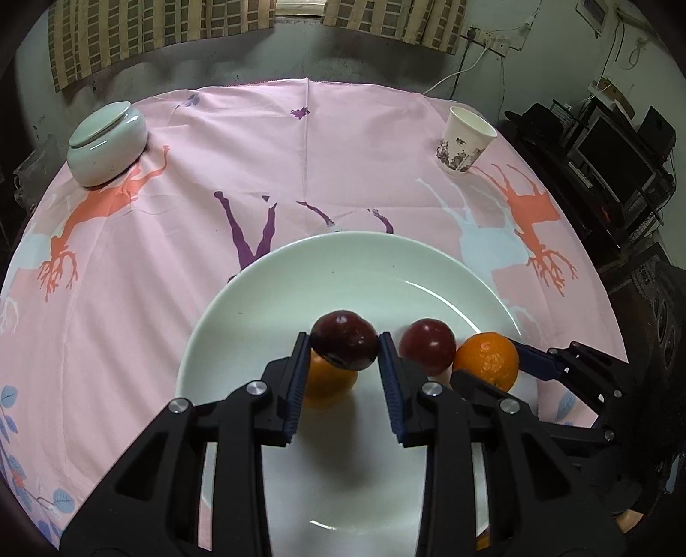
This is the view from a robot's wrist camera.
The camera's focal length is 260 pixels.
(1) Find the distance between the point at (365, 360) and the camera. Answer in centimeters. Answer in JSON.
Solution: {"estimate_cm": 11.0}
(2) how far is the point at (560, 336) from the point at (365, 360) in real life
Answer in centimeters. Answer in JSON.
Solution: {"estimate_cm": 25.6}
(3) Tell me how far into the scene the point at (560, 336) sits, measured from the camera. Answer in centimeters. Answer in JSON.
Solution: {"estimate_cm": 21.3}
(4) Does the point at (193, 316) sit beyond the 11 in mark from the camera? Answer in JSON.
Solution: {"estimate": false}
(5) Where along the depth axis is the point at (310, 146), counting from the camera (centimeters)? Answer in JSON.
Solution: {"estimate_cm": 30.7}
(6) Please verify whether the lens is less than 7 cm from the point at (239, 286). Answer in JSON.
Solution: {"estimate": false}
